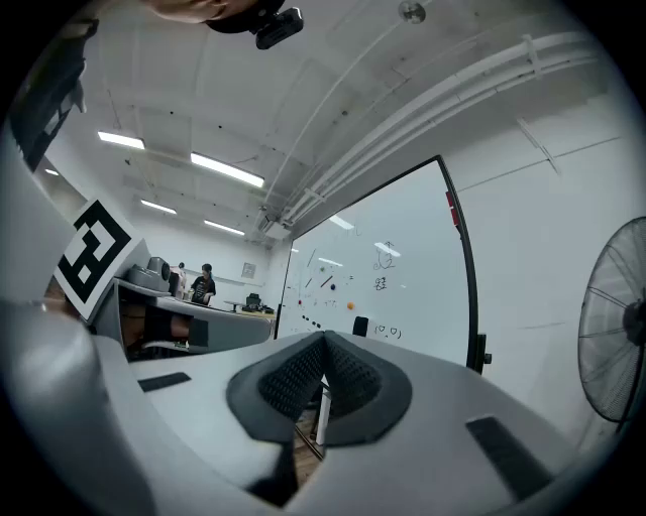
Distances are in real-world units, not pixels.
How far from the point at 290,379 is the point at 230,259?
571.7cm

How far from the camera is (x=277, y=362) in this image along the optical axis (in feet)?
0.218

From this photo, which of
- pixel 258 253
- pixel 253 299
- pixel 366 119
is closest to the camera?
pixel 366 119

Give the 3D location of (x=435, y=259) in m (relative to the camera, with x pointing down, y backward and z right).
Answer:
(0.008, -0.372, 0.311)

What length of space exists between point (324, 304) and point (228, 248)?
207.94 inches

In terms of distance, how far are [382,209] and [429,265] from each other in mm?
307

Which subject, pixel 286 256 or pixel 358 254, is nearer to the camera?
pixel 358 254

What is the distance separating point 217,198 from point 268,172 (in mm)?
1755

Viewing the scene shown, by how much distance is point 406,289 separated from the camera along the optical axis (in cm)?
42.3

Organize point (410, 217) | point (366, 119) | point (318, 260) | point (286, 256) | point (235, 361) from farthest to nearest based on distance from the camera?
point (286, 256) → point (366, 119) → point (318, 260) → point (410, 217) → point (235, 361)

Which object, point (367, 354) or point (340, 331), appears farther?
point (340, 331)

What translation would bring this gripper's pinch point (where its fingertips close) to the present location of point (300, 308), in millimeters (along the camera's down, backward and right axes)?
(271, -799, -142)

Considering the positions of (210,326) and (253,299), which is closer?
(210,326)

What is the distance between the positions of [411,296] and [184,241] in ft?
19.973

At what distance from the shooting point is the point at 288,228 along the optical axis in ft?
12.405

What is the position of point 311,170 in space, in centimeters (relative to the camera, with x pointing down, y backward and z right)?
(-149.2, -243.5, -22.7)

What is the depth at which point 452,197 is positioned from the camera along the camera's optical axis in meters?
0.358

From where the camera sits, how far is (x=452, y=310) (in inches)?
11.78

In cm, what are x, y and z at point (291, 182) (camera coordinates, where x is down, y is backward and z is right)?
(-155.8, -299.1, -70.2)

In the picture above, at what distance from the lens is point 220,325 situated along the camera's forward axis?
0.084 metres

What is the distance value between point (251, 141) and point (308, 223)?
6.185 ft

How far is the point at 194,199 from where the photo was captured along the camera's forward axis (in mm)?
3291

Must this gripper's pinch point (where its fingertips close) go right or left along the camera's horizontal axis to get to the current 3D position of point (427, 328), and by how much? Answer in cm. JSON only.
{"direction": "right", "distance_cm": 28.0}

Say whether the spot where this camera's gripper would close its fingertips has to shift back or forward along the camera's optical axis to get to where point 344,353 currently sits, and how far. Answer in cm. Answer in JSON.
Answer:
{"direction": "back", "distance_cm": 2.3}

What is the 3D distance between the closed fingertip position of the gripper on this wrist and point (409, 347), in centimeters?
40.5

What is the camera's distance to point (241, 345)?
0.091 m

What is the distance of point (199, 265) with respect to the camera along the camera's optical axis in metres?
4.190
